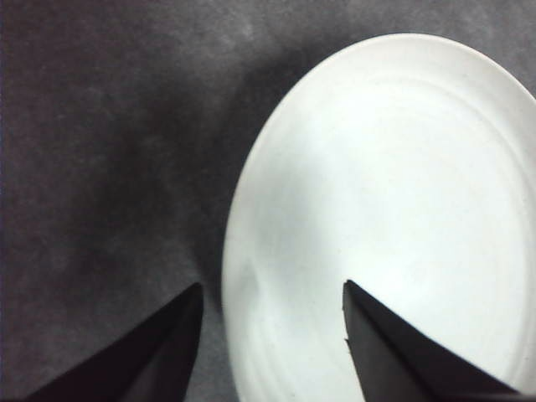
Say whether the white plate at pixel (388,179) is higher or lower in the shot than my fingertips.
Higher.
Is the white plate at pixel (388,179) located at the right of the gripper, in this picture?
Yes.
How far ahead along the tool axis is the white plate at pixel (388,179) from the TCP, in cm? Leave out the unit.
8.0
